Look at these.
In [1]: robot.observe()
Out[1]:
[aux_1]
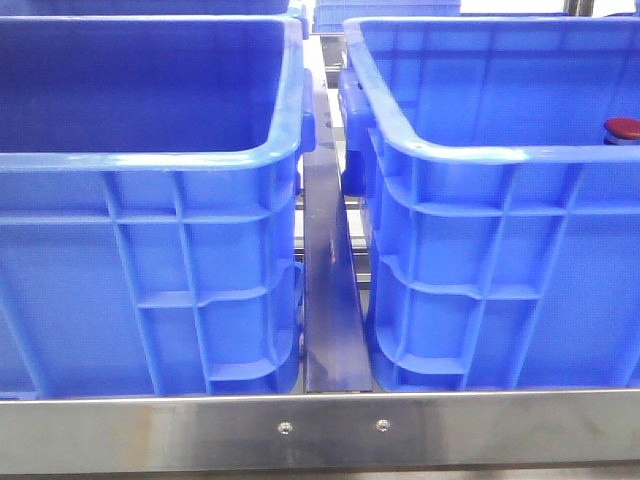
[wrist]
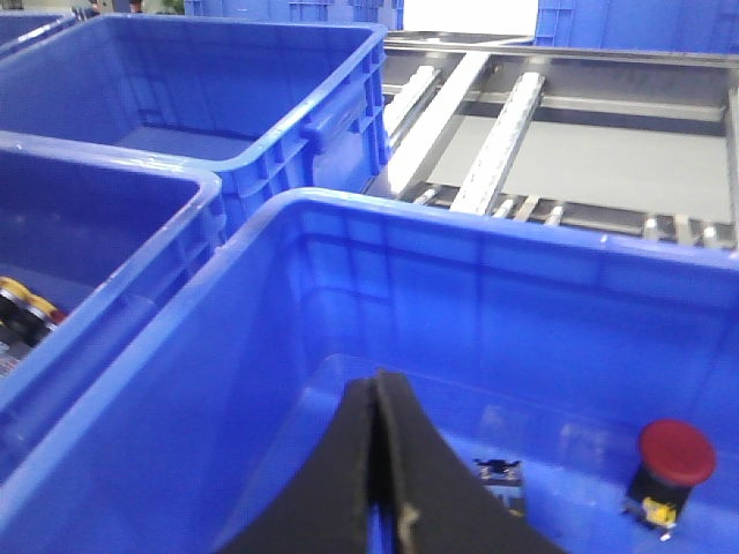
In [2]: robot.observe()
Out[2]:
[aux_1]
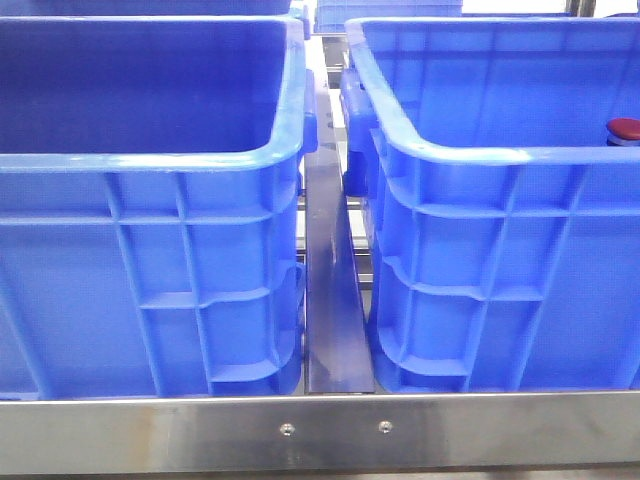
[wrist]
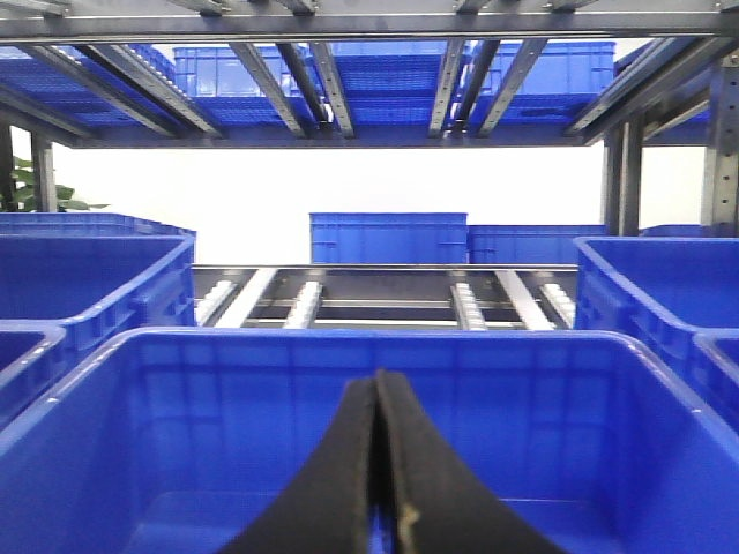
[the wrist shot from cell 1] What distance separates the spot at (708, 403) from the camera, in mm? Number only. 345
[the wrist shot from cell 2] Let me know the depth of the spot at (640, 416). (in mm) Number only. 412
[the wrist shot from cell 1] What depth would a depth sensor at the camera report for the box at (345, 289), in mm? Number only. 414
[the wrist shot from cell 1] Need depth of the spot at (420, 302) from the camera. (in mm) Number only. 390
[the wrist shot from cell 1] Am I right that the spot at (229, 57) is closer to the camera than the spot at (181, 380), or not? No
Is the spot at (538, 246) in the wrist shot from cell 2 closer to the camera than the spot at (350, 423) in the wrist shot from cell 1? No
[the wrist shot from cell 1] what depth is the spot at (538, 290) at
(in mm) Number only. 341
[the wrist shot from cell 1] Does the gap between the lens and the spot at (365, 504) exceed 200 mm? No
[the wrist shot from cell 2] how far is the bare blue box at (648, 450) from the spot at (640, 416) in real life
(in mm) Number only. 24
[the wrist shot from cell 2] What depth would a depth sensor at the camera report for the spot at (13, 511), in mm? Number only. 325
